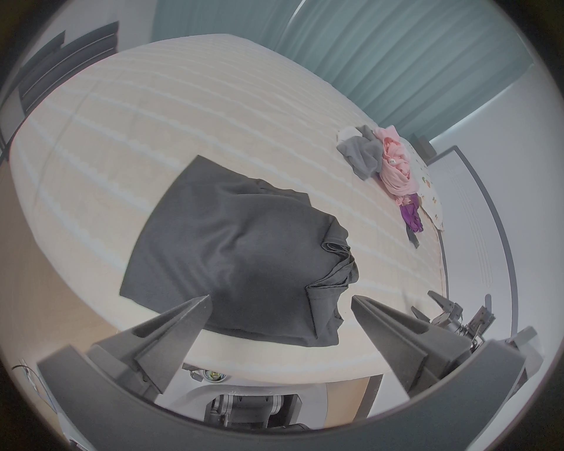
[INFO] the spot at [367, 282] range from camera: 28.2 centimetres
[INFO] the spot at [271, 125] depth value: 31.2 centimetres
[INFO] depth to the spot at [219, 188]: 19.2 centimetres
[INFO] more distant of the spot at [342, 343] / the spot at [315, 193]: The spot at [315, 193]
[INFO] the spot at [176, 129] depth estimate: 20.4 centimetres
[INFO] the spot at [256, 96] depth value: 33.6 centimetres
